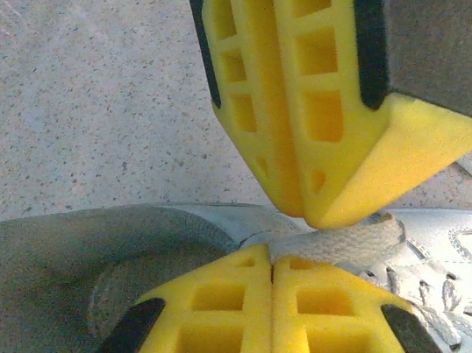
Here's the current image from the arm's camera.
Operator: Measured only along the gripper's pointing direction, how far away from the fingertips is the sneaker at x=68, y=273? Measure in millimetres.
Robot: Approximately 27mm.
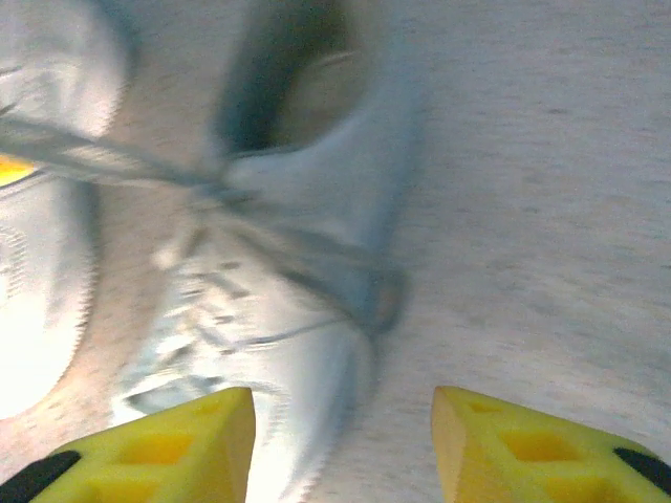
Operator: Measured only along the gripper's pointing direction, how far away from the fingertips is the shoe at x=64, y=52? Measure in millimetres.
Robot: Approximately 199mm.
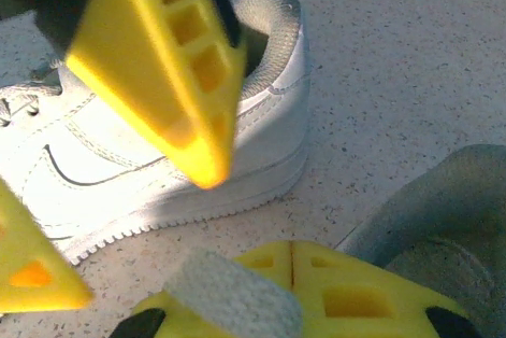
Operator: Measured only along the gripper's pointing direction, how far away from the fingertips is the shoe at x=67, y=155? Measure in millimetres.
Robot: Approximately 74mm.
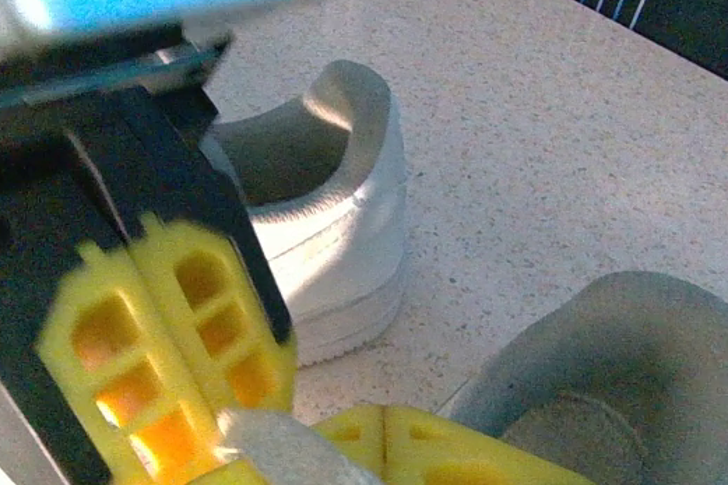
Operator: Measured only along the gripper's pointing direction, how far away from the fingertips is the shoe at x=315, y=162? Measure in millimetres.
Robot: Approximately 143mm.
